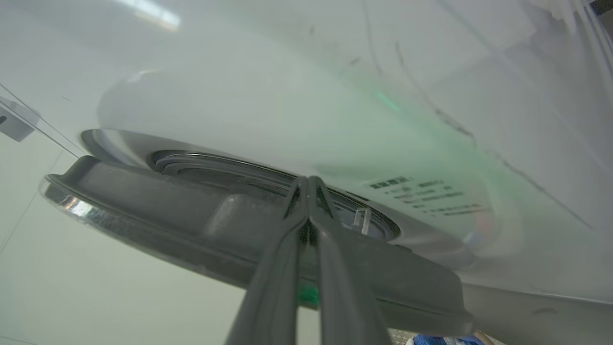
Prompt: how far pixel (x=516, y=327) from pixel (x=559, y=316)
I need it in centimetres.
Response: about 7.5 cm

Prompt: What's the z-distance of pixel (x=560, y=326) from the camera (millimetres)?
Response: about 364 mm

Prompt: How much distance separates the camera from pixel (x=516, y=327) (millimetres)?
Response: about 415 mm

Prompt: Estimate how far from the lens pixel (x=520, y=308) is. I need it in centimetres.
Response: about 42.0 cm

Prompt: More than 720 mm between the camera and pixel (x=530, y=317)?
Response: no

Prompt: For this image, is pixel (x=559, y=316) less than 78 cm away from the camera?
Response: yes

